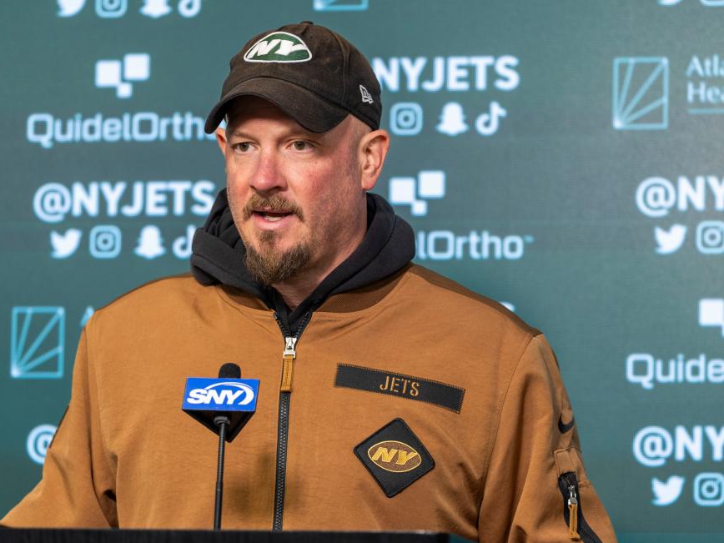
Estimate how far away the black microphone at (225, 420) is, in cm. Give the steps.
Opposite edges: (239, 366), (212, 528)
Actual span across the line of sight ≈ 16.3 cm
Span in the image = √((239 - 212)² + (528 - 366)²) = 164 px
Focal length ≈ 4750 px
Distance = focal length × actual span / span in the image = 4750 × 16.3 / 164 = 472.1 cm
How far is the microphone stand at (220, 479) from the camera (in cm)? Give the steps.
Opposite edges: (222, 415), (221, 529)
Actual span across the line of sight ≈ 11.4 cm
Span in the image = √((222 - 221)² + (529 - 415)²) = 114 px
Distance = focal length × actual span / span in the image = 4750 × 11.4 / 114 = 475.0 cm
